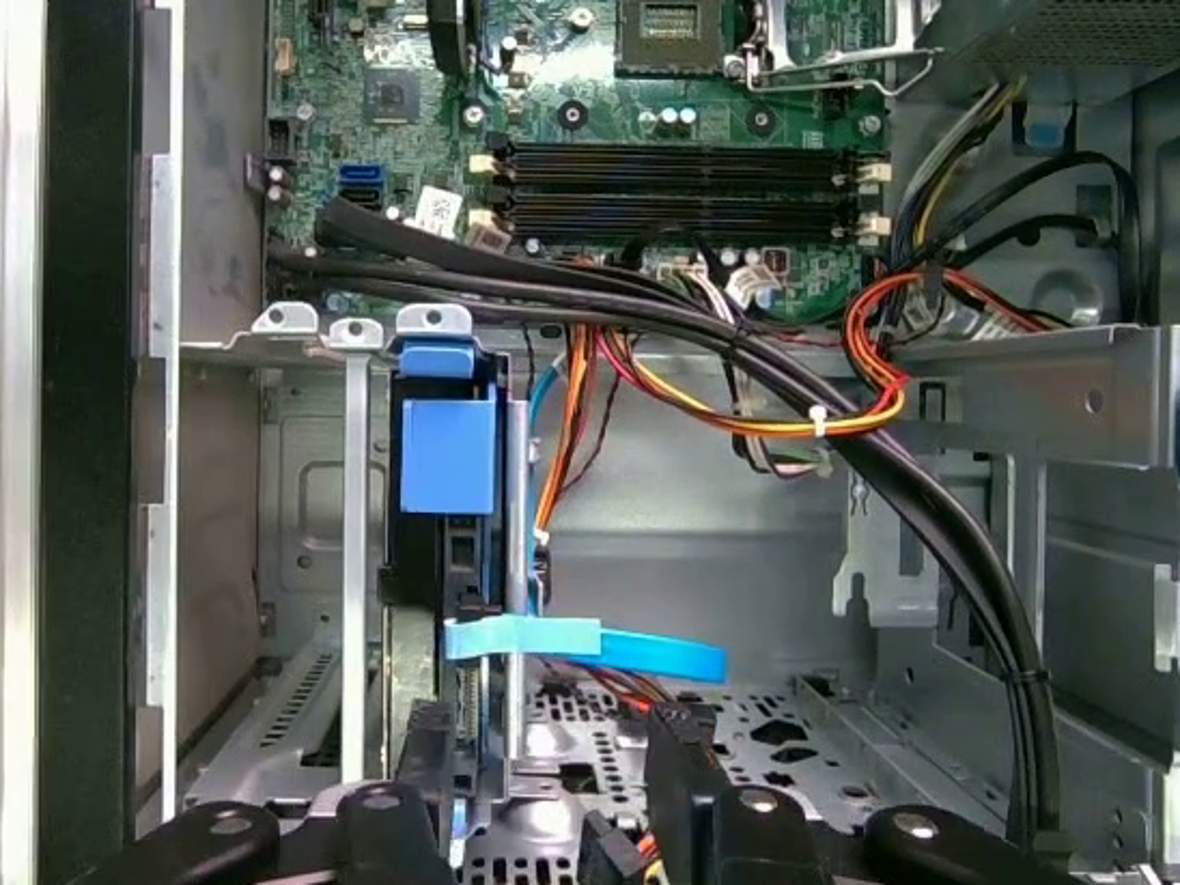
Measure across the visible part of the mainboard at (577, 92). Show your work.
Physical size ≈ 24.3 cm
Opposite edges: (268, 86), (883, 99)
Apparent size = √((883 − 268)² + (99 − 86)²) = 615 px
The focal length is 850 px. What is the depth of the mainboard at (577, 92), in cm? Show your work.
Distance = focal length × physical size / apparent size = 850 × 24.3 / 615 = 33.6 cm
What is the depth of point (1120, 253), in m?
0.34
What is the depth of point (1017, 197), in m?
0.35
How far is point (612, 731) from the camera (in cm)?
30.4
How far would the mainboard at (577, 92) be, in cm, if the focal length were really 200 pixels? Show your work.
Distance = focal length × physical size / apparent size = 200 × 24.3 / 615 = 7.9 cm
